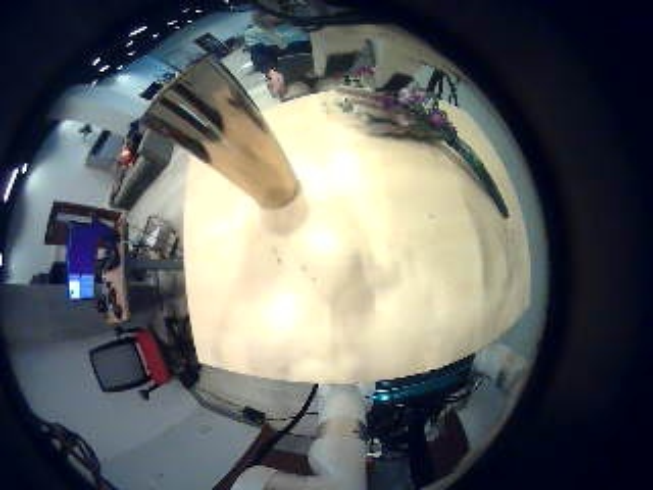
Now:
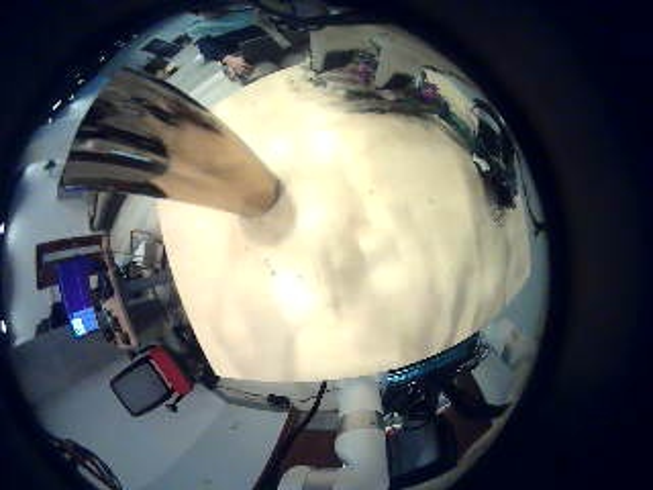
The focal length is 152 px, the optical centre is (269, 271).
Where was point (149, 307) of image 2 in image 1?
[148, 293]
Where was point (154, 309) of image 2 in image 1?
[151, 296]
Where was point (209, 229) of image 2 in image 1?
[228, 217]
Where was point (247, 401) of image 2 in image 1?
[223, 408]
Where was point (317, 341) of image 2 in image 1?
[308, 340]
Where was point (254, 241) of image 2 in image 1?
[267, 233]
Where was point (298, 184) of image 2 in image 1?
[314, 190]
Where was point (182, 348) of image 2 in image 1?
[170, 340]
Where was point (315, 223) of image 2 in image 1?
[325, 224]
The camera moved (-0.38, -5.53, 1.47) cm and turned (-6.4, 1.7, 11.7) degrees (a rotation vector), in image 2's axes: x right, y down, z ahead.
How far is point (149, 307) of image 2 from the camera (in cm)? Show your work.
Same point in image 1: (148, 293)
Lens distortion: too large to triangulate
Depth by eye ≈ 164.2 cm
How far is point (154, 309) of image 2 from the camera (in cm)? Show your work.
Same point in image 1: (151, 296)
Lens distortion: too large to triangulate
Depth by eye ≈ 168.1 cm
